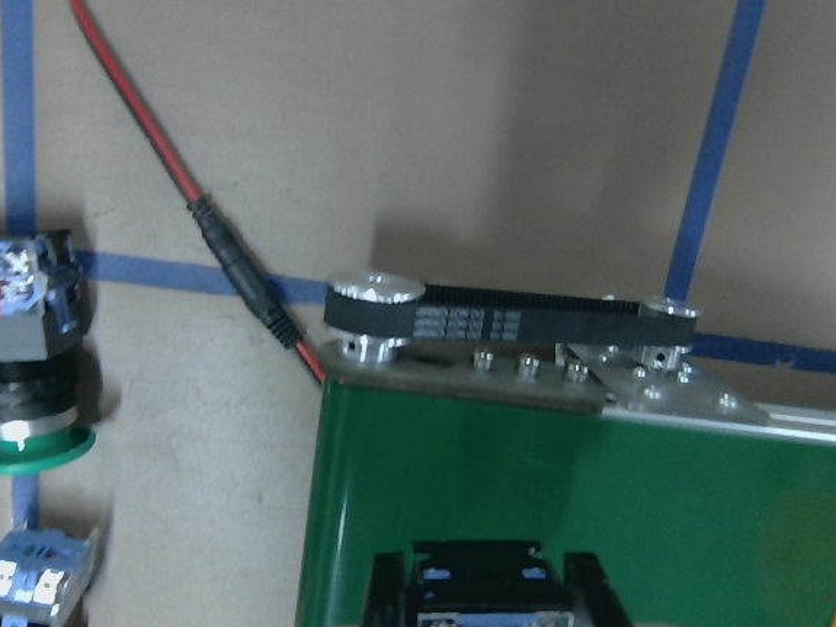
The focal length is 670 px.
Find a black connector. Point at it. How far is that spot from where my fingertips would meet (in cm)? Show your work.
Where the fingertips would meet: at (482, 593), depth: about 16.0 cm
Black connector: at (240, 268), depth: about 23.7 cm
Forward = object depth - fingertip depth = 23.7 - 16.0 = 7.7 cm
Right of the fingertips: about -7.9 cm
Down from the fingertips: about -8.7 cm
Total distance = sqrt(forward^2 + right^2 + down^2) = sqrt(7.7^2 + (-7.9)^2 + (-8.7)^2) = 14.0 cm
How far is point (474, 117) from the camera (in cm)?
23.7
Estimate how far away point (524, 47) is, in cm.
23.1
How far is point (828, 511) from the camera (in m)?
0.215
